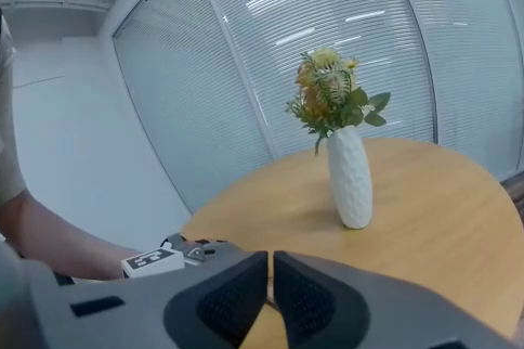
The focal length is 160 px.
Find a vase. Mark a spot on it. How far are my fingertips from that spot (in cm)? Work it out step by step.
Where the fingertips would meet: pixel (258, 247), depth ≈ 10.7 cm
Vase: pixel (351, 179), depth ≈ 25.7 cm
Ahead = object depth - fingertip depth = 25.7 - 10.7 = 15.0 cm
Right of the fingertips ≈ 14.6 cm
Down from the fingertips ≈ -3.9 cm
Total distance = sqrt(ahead^2 + right^2 + down^2) = sqrt(15.0^2 + 14.6^2 + (-3.9)^2) = 21.3 cm
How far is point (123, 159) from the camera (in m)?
1.191
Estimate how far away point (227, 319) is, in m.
0.062
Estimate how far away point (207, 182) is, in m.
1.347
